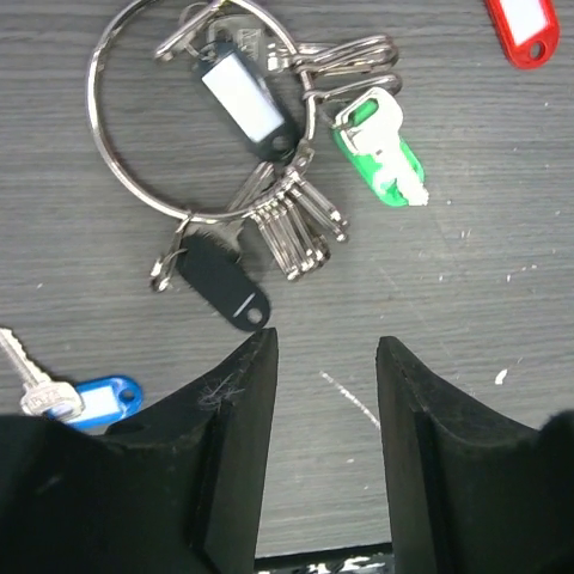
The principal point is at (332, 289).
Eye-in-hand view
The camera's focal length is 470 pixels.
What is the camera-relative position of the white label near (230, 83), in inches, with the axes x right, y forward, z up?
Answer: [-1.5, 6.7, 3.0]
